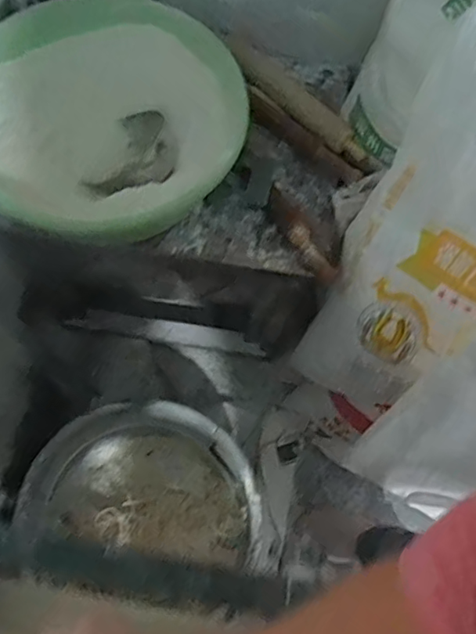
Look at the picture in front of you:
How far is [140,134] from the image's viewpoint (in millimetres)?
840

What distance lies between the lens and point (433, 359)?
82.1 centimetres

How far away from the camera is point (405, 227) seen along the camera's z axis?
2.583 ft

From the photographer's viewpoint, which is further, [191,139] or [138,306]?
[138,306]

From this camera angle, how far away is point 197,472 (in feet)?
3.58

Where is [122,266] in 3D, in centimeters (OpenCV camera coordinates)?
(-24.1, -10.4, 113.6)

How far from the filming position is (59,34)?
84.5 centimetres

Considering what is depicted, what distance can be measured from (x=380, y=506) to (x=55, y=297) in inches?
32.68

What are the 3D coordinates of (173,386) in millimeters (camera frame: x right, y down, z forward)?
(-149, 161, 1247)

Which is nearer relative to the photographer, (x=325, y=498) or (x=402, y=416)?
(x=402, y=416)

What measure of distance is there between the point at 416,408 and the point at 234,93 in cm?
54.1

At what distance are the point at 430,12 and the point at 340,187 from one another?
0.26 meters

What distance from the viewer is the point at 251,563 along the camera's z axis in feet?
3.08

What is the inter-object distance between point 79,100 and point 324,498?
0.89 m

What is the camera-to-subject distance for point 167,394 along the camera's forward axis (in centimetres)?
124.8

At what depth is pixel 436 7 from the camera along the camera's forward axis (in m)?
0.77

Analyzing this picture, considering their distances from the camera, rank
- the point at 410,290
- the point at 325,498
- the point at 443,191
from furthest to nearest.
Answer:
the point at 325,498
the point at 410,290
the point at 443,191

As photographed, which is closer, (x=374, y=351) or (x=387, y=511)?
(x=374, y=351)

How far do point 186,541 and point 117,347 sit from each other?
0.47 meters

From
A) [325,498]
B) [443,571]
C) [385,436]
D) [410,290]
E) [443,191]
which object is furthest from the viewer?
[325,498]

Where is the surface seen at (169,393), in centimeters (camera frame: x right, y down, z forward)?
(-15.9, 17.7, 124.9)

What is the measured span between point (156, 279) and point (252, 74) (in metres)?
0.43

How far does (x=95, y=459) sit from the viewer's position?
1.07 metres
